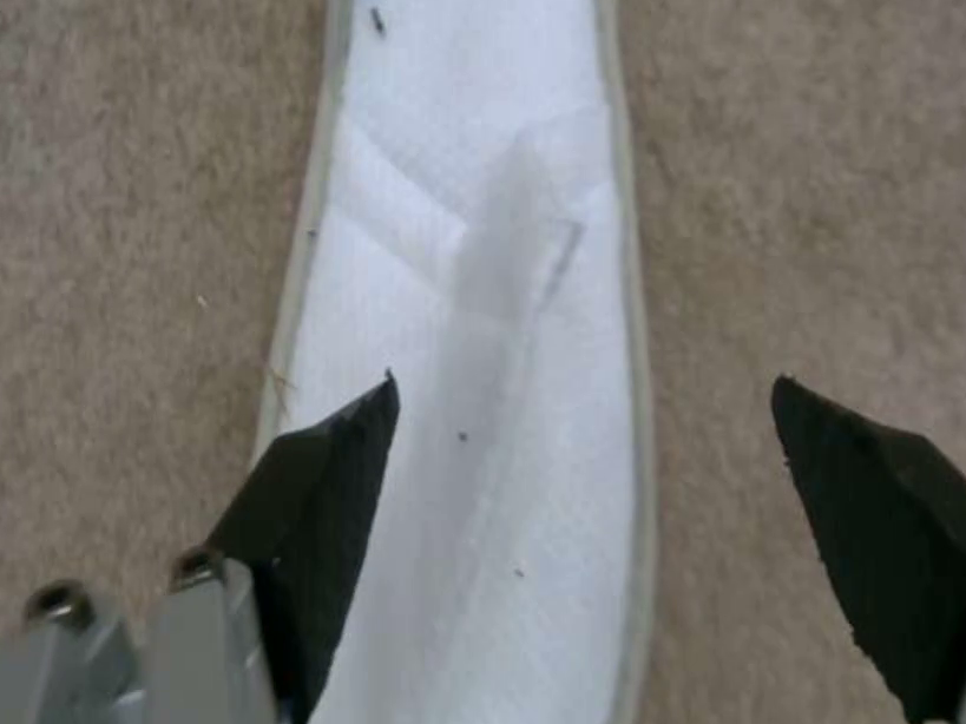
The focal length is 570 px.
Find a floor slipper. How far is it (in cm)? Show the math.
Pixel: (480, 381)
Edges: (261, 406), (645, 378)
Span in pixels = sqrt((645 - 261)**2 + (406 - 378)**2) = 385 px
Physical span ~ 11.1 cm
Distance from the camera = focal length * physical span / span in pixels = 570 * 11.1 / 385 = 16.4 cm
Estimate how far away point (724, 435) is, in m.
0.18
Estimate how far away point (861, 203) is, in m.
0.19
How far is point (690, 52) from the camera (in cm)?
18.6
